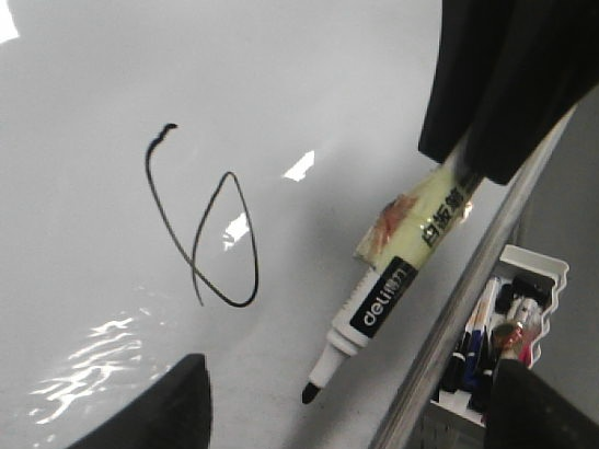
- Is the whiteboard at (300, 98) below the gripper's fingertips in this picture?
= no
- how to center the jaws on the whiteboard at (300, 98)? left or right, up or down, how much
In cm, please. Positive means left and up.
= (+2.5, +4.0)
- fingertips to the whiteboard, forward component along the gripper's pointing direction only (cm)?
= 21.7
